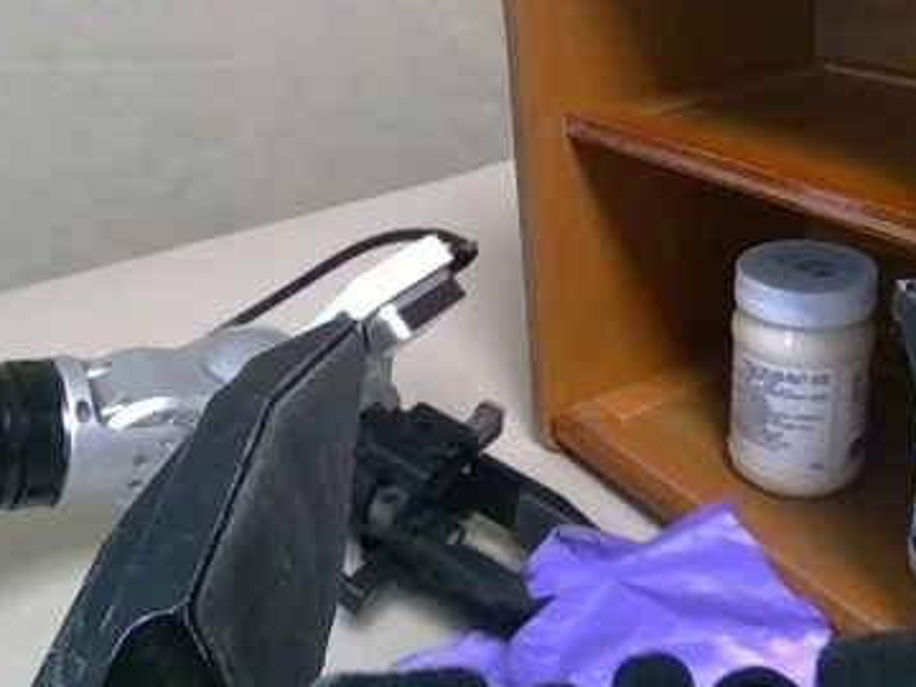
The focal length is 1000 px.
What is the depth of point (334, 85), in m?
1.018
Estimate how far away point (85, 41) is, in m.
0.863
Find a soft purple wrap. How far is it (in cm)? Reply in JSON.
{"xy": [698, 596], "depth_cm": 28.8}
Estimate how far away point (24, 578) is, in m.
0.357
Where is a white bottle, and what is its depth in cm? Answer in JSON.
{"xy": [805, 296], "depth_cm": 39.4}
